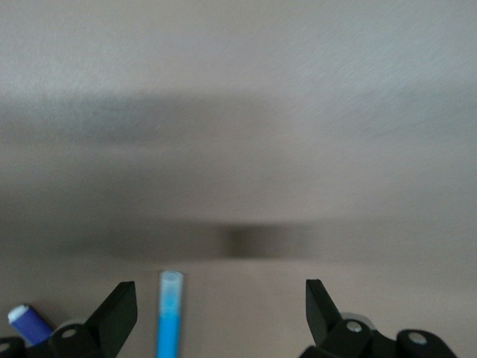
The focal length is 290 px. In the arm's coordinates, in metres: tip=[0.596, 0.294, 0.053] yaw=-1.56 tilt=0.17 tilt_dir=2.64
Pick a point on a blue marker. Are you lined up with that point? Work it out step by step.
Blue marker: pixel (171, 279)
Where the gripper would land: (230, 242)
Offset right in the picture ≈ -0.046 m
Offset up in the picture ≈ -0.032 m
Picture right, in the arm's axes = (cos(yaw), sin(yaw)) = (cos(-1.56), sin(-1.56)) = (0.011, -1.000)
Picture up, in the arm's axes = (-sin(yaw), cos(yaw)) = (1.000, 0.011)
Move = offset right × picture right + offset up × picture up = -0.046 × (0.011, -1.000) + (-0.032) × (1.000, 0.011) = (-0.033, 0.046) m
Target = tip + move = (0.596, 0.294) + (-0.033, 0.046) = (0.563, 0.340) m
Distance to move = √((-0.033)² + 0.046²) = 0.057 m
Lined up (within 0.02 m)? 0.057 ≥ 0.02, so no
